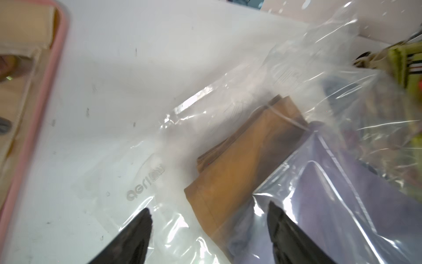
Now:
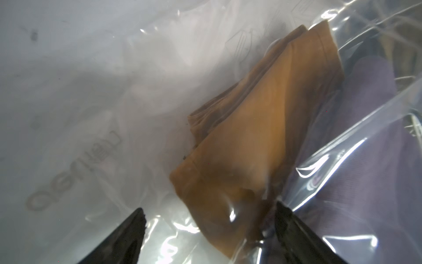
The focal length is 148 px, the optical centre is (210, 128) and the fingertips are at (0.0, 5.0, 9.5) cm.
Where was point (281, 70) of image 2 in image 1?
[253, 131]
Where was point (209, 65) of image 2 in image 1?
[213, 127]
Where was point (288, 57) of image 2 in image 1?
[261, 120]
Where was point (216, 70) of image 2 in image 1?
[217, 129]
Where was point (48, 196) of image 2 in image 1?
[133, 194]
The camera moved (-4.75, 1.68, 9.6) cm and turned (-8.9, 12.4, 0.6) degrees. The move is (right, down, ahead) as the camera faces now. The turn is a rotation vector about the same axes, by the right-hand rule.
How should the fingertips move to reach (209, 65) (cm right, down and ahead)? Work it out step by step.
Match in image 1: (213, 127)
Lens distortion: small, but non-square pixels can throw off triangulation
Estimated depth ~ 14.4 cm
Right of the camera ~ 0.0 cm
Down from the camera ~ -5.8 cm
From the fingertips = (right, down, depth) - fingertips = (0.0, -5.8, 14.4) - (0.0, 5.0, 9.5) = (0.0, -10.8, 4.9) cm
Would closing now pinch that exact spot? no
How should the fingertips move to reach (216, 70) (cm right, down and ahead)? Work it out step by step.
Match in image 1: (217, 129)
Lens distortion: small, but non-square pixels can throw off triangulation
Estimated depth ~ 14.7 cm
Right of the camera ~ 0.6 cm
Down from the camera ~ -5.4 cm
From the fingertips = (right, down, depth) - fingertips = (0.6, -5.4, 14.7) - (0.0, 5.0, 9.5) = (0.6, -10.4, 5.2) cm
Would closing now pinch that exact spot? no
